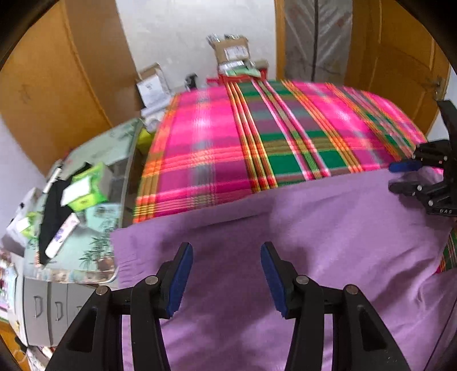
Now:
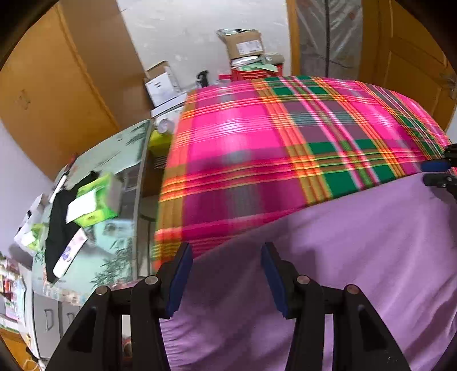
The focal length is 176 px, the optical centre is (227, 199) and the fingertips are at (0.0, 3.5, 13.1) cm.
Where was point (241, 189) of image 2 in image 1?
[203, 174]
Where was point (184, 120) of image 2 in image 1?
[166, 118]
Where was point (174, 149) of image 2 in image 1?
[155, 142]
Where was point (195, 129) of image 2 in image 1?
[174, 126]
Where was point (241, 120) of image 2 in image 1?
[212, 119]
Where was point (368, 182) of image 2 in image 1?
[313, 166]
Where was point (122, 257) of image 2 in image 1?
[109, 235]
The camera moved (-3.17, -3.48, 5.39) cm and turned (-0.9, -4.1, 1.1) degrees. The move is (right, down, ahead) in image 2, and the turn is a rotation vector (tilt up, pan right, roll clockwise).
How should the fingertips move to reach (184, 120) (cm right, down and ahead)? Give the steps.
In image 1: (166, 118)
Lens distortion: too large to triangulate
Depth by eye ≈ 26.6 cm
Right of the camera ≈ -7.1 cm
Down from the camera ≈ -13.3 cm
From the fingertips = (right, down, depth) − fingertips = (-7.1, -13.3, 26.6) − (0.0, 3.5, 13.1) = (-7.1, -16.8, 13.5) cm
Between the fingers? no
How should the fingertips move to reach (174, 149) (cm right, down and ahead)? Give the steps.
In image 1: (155, 142)
Lens distortion: too large to triangulate
Depth by eye ≈ 22.8 cm
Right of the camera ≈ -7.3 cm
Down from the camera ≈ -6.9 cm
From the fingertips = (right, down, depth) − fingertips = (-7.3, -6.9, 22.8) − (0.0, 3.5, 13.1) = (-7.3, -10.4, 9.7) cm
Between the fingers? no
